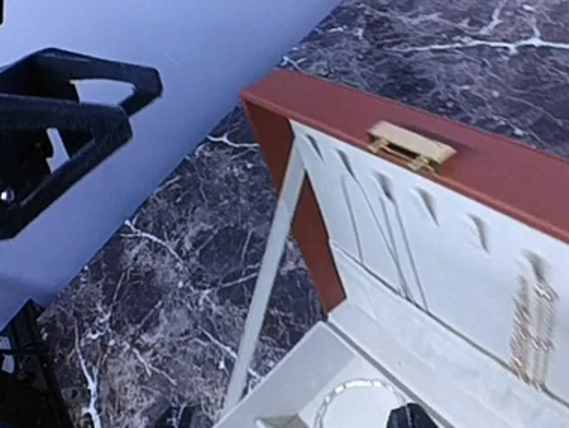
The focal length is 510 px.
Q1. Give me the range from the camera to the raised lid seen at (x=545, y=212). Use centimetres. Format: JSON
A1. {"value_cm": 12.3}

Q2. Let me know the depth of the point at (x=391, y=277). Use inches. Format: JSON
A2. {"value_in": 10.6}

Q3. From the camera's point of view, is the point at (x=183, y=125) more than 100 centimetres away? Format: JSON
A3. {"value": false}

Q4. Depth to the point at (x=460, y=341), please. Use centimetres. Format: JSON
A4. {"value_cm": 23.4}

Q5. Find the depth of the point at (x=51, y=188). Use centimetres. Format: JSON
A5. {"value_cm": 20.9}

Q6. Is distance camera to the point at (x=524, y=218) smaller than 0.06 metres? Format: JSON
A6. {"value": false}

